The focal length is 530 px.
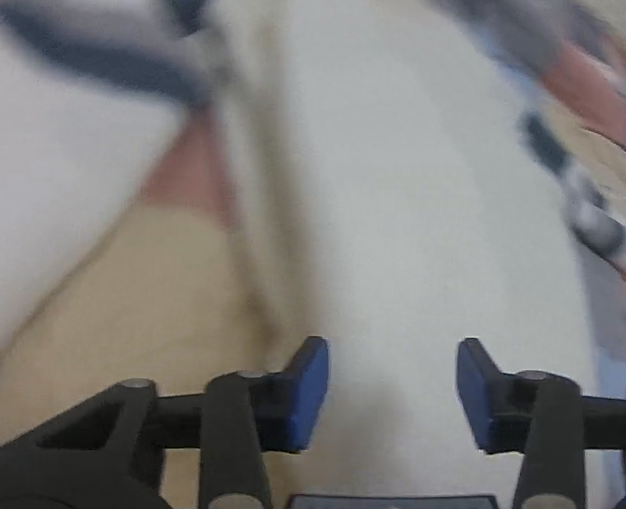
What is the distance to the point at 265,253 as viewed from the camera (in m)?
0.278

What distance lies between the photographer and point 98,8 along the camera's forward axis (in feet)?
1.017

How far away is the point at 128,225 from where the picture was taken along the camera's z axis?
25.5 cm

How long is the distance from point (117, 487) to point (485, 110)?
0.553 m

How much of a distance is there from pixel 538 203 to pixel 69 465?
483mm

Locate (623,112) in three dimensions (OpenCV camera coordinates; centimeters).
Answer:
(63.6, -29.5, 95.7)

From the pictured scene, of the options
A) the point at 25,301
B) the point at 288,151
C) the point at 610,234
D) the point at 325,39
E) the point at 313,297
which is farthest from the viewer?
the point at 610,234

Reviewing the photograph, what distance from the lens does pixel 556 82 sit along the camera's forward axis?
893 millimetres

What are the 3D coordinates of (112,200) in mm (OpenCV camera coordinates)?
(-100, -25, 253)

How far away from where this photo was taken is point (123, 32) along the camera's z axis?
1.012 ft

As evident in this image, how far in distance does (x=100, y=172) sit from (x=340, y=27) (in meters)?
0.273

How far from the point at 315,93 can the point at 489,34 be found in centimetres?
63.2

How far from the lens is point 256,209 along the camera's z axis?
0.964 feet

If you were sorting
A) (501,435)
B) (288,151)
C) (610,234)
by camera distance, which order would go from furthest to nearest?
(610,234) → (288,151) → (501,435)

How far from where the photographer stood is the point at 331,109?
35.2 cm

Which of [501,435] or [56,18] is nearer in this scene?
[501,435]

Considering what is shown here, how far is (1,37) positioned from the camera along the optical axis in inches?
10.41

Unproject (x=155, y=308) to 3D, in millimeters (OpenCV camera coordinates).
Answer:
(-72, 24, 235)

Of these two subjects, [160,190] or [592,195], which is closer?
[160,190]

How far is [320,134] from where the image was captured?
32.8 cm

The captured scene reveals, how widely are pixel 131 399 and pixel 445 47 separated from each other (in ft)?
1.834

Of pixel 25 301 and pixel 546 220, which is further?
pixel 546 220

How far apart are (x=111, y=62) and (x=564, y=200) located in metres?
0.464
